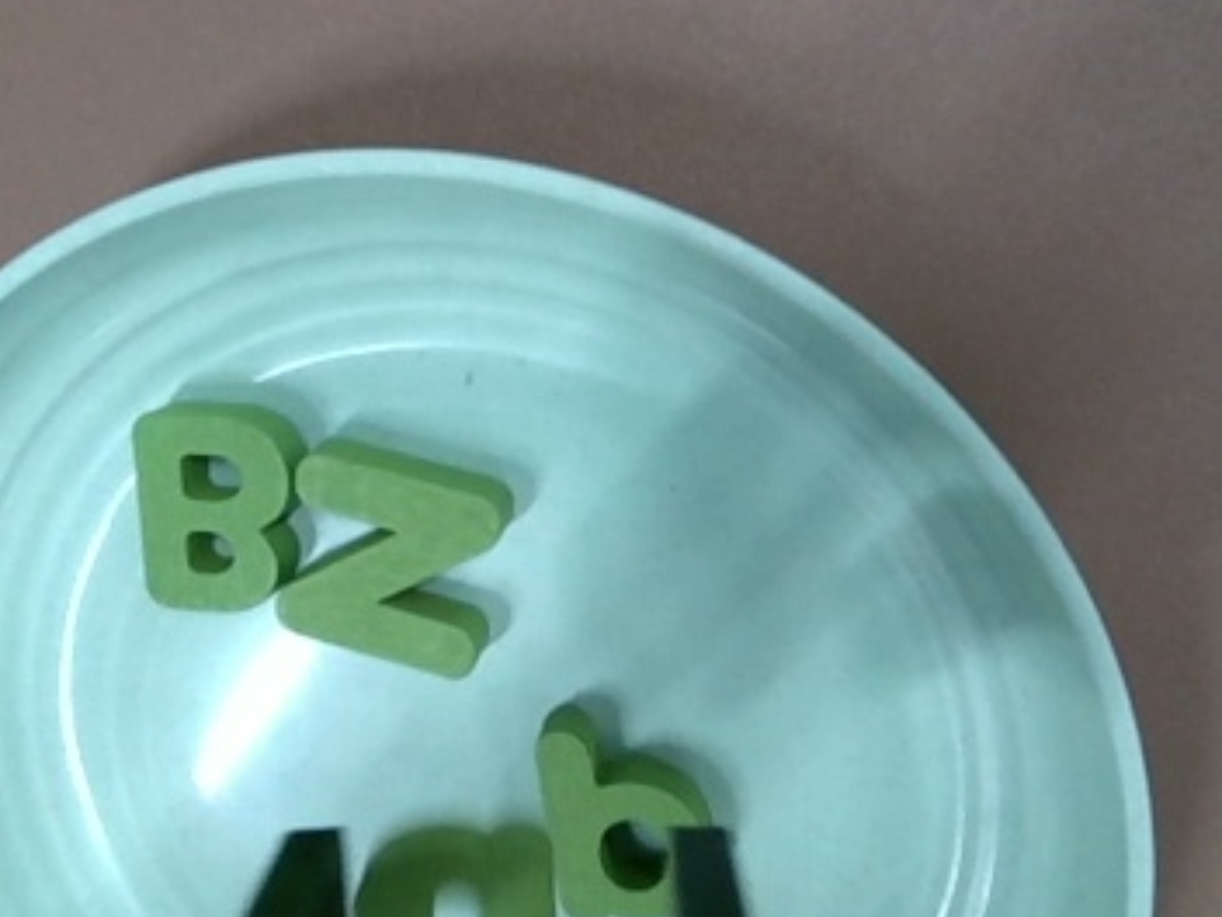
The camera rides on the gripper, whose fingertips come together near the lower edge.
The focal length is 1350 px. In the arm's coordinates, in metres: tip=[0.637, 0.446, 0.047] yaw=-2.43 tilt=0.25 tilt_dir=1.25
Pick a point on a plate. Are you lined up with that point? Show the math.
Plate: at (768, 588)
Where the gripper would land: (573, 743)
Error right in the picture ≈ 0.028 m
Error up in the picture ≈ 0.025 m
Picture right, in the arm's axes = (cos(yaw), sin(yaw)) = (cos(-2.43), sin(-2.43)) = (-0.757, -0.653)
Picture up, in the arm's axes = (-sin(yaw), cos(yaw)) = (0.653, -0.757)
Move = error right * picture right + error up * picture up = 0.028 * (-0.757, -0.653) + 0.025 * (0.653, -0.757) = (-0.005, -0.037) m
New position = tip + move = (0.637, 0.446) + (-0.005, -0.037) = (0.632, 0.409) m
Length of the move = sqrt((-0.005)^2 + (-0.037)^2) = 0.037 m
Lined up (within 0.02 m)? 0.037 >= 0.02, so no
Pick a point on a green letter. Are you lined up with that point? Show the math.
Green letter: at (612, 811)
Where the gripper would land: (573, 743)
Error right in the picture ≈ 0.006 m
Error up in the picture ≈ -0.010 m
Picture right, in the arm's axes = (cos(yaw), sin(yaw)) = (cos(-2.43), sin(-2.43)) = (-0.757, -0.653)
Picture up, in the arm's axes = (-sin(yaw), cos(yaw)) = (0.653, -0.757)
Move = error right * picture right + error up * picture up = 0.006 * (-0.757, -0.653) + (-0.010) * (0.653, -0.757) = (-0.011, 0.004) m
New position = tip + move = (0.637, 0.446) + (-0.011, 0.004) = (0.626, 0.450) m
Length of the move = sqrt((-0.011)^2 + 0.004^2) = 0.012 m
Lined up (within 0.02 m)? 0.012 < 0.02, so yes
